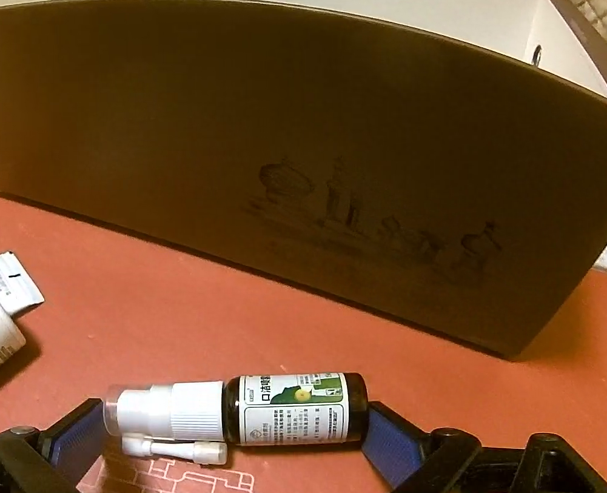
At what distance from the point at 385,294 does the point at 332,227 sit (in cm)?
3.8

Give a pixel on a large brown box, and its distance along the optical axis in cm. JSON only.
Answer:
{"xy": [236, 134], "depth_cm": 14.6}

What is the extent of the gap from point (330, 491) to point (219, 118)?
0.428 feet

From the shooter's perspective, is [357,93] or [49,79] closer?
[357,93]

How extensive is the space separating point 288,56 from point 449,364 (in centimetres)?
13.2

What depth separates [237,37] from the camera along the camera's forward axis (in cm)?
11.9

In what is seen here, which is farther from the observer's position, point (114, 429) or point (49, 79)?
point (49, 79)

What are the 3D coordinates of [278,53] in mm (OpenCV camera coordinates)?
(-6, -54, 120)

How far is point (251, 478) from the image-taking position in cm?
14.0

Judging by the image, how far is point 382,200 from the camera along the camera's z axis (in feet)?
0.481

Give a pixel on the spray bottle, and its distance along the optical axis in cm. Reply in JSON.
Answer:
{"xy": [242, 410], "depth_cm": 12.0}

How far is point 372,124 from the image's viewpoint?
12.7 centimetres

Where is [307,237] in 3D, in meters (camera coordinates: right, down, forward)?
(0.001, -0.003, 0.171)

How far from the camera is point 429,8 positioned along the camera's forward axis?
0.301 metres

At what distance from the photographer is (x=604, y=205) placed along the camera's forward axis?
115 mm

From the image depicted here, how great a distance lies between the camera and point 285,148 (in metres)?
0.144

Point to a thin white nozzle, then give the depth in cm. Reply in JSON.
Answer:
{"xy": [174, 448], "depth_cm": 12.8}

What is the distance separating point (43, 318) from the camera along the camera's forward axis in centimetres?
17.5

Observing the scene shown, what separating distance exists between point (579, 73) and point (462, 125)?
11.5 cm

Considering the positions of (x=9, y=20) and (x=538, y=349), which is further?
(x=538, y=349)
